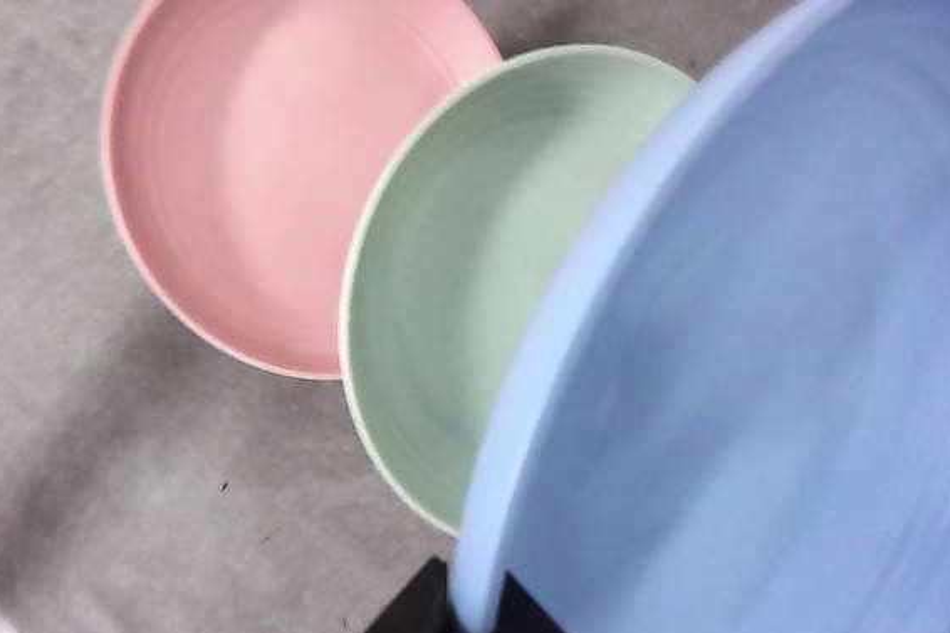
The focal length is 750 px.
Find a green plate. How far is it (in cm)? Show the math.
Position in the image: (477, 209)
Endpoints: (367, 450), (582, 45)
Span in pixels = sqrt((582 - 367)**2 + (450 - 45)**2) = 459 px
Real span ~ 15.8 cm
Depth = focal length * real span / span in pixels = 750 * 15.8 / 459 = 25.8 cm
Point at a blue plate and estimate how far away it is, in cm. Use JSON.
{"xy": [727, 479], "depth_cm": 18.6}
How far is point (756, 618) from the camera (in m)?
0.21
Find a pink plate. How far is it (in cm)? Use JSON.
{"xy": [257, 116], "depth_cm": 36.0}
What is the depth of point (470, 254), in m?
0.29
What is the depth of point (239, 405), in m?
0.45
